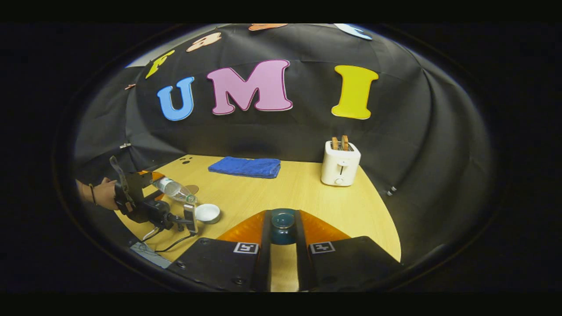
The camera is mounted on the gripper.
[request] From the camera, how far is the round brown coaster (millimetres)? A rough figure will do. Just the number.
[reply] 466
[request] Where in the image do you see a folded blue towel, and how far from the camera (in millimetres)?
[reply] column 246, row 167, 635 millimetres
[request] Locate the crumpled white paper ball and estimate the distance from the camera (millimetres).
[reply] can't see any crumpled white paper ball
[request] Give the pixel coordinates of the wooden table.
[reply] column 307, row 193
